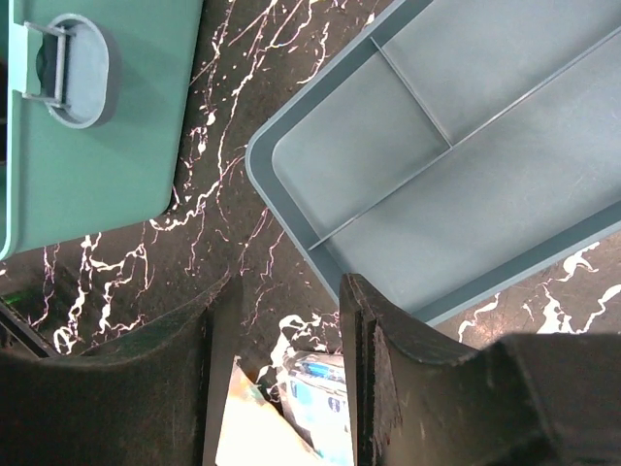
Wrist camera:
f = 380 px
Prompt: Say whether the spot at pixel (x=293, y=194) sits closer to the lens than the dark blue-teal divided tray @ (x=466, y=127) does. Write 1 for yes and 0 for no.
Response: 0

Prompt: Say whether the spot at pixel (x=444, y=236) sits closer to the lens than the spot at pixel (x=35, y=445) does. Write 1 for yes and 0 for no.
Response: 0

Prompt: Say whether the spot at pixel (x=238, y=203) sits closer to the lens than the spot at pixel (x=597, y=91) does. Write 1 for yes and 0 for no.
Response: 0

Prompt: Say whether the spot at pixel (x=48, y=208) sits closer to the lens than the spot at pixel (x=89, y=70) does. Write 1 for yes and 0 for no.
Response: 0

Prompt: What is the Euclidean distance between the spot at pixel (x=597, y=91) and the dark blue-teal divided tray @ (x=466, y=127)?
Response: Approximately 6.3 centimetres.

